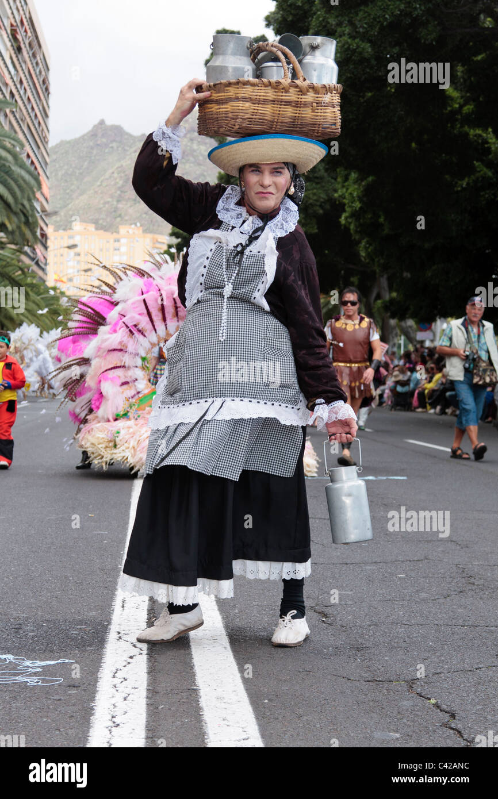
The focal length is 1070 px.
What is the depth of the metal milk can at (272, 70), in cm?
420.7
